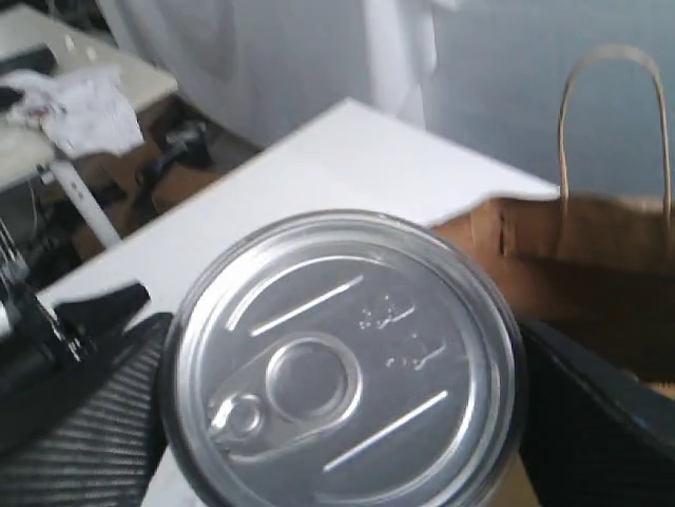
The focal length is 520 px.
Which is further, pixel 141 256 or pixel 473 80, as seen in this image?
pixel 473 80

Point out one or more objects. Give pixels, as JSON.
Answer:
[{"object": "cord handle", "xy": [563, 148]}]

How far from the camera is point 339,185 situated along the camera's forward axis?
2.888 ft

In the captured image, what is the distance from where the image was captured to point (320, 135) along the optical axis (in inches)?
39.32

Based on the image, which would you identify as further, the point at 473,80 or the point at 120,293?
the point at 473,80

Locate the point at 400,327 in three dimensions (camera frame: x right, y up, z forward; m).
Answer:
(0.013, -0.020, 0.106)

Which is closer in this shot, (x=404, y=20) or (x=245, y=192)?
(x=245, y=192)

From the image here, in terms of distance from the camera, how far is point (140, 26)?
89.66 inches

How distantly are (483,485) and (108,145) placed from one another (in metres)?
1.339

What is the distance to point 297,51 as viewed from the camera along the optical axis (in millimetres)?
1472

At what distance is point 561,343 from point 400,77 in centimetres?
121.4

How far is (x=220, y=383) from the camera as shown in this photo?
9.9 cm

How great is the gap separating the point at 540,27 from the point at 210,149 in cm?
177.7

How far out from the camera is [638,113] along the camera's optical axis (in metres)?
0.958

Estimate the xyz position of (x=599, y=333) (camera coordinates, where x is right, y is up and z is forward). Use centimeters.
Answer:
(22.5, -8.7, 44.9)

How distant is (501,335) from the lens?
105 mm

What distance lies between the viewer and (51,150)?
4.092 feet

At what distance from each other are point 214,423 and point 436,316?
4.8cm
